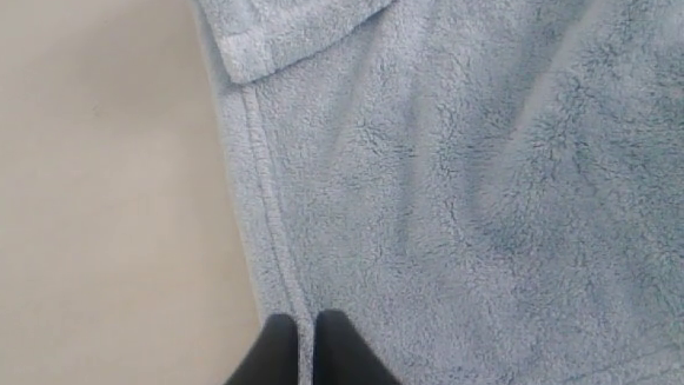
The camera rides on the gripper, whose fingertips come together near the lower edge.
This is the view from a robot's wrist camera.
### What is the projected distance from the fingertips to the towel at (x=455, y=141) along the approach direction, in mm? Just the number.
141

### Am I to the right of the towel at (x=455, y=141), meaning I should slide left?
No

